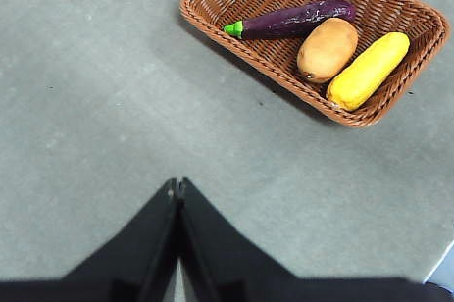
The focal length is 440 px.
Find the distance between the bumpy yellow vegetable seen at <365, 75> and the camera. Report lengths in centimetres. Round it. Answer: 52
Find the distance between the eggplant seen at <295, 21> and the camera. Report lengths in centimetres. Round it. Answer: 59
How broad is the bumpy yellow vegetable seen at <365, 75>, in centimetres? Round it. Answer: 4
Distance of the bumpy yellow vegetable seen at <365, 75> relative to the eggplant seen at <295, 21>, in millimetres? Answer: 120
